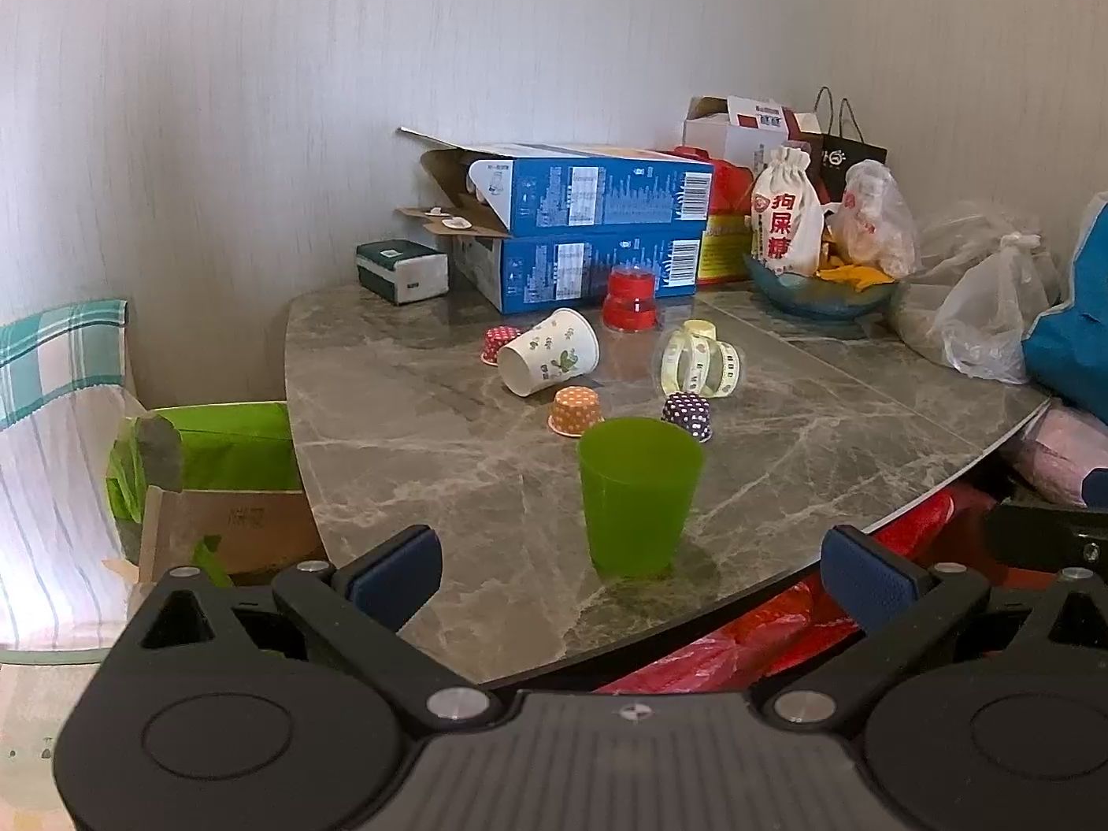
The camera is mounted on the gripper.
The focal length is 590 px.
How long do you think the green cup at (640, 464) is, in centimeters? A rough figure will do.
10 centimeters.
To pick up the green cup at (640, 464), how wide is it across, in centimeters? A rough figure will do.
6 centimeters.
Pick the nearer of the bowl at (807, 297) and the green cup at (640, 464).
The green cup.
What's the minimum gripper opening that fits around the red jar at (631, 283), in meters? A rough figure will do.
0.06 meters.
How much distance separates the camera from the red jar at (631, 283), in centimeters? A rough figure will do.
68 centimeters.
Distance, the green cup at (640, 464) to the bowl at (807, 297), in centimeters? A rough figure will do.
50 centimeters.
